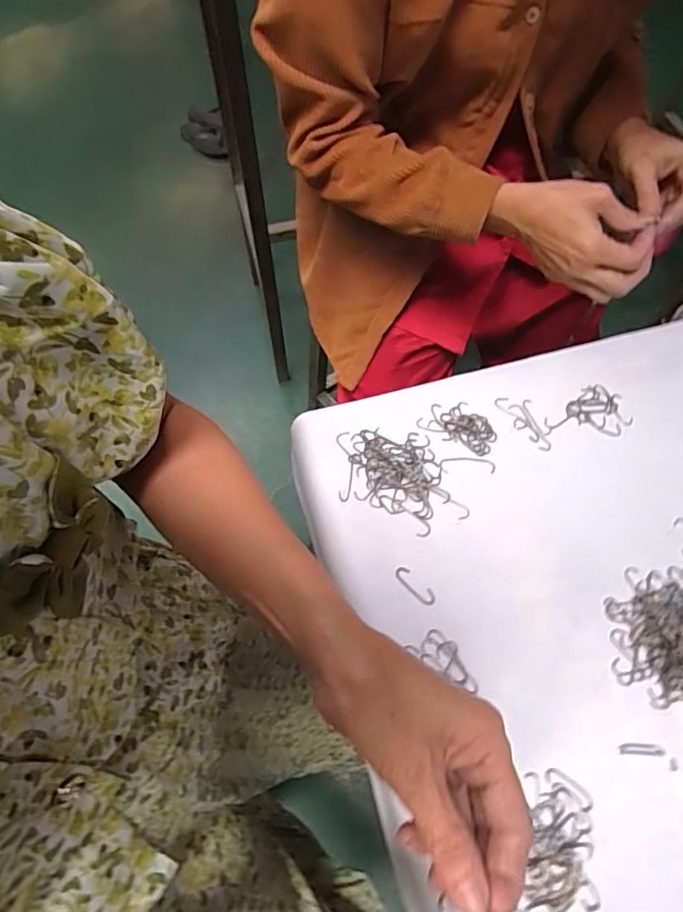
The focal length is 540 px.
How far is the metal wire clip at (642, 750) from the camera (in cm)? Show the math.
Edge pixels: (618, 748), (665, 751)
Physical span ~ 3.4 cm
Span in the image = sqrt((665 - 618)**2 + (751 - 748)**2) = 47 px
Distance = focal length * physical span / span in the image = 540 * 3.4 / 47 = 39.1 cm
